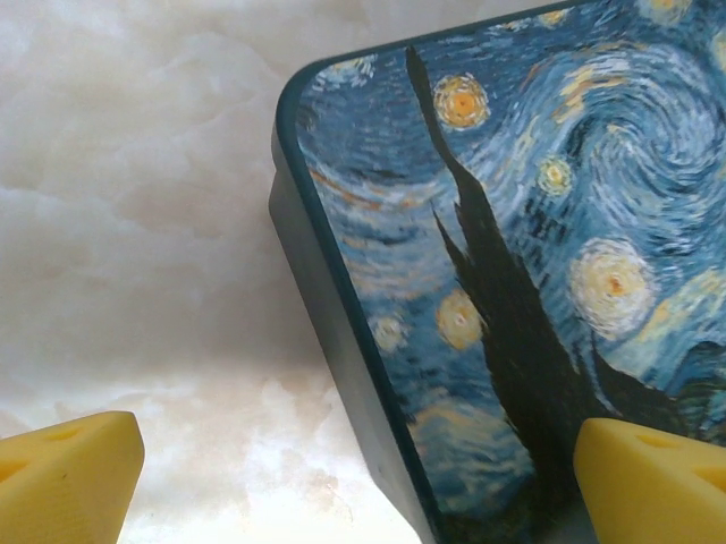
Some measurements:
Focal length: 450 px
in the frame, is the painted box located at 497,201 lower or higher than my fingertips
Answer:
The painted box located at 497,201 is higher in the frame.
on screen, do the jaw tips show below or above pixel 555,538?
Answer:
In the picture, the jaw tips are above pixel 555,538.
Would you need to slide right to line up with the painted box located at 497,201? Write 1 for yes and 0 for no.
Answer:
1
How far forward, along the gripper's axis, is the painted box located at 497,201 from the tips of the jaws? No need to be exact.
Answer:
Looks like 1 in.
